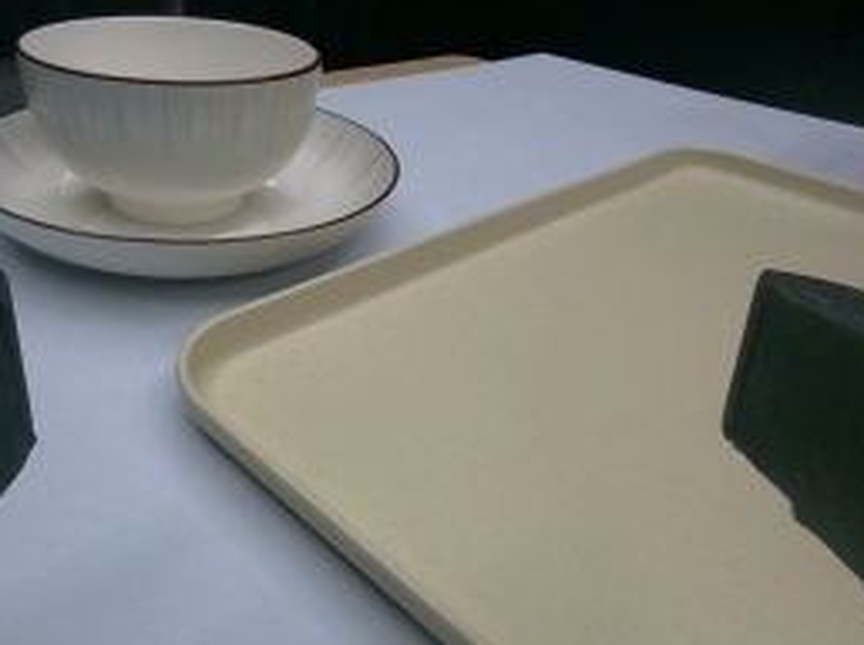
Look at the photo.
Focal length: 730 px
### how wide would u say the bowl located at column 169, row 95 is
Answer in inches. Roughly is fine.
4 in

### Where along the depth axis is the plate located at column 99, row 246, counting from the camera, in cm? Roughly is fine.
24 cm

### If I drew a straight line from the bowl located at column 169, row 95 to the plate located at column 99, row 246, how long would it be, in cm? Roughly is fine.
5 cm

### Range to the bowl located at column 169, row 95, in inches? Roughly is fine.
9 in

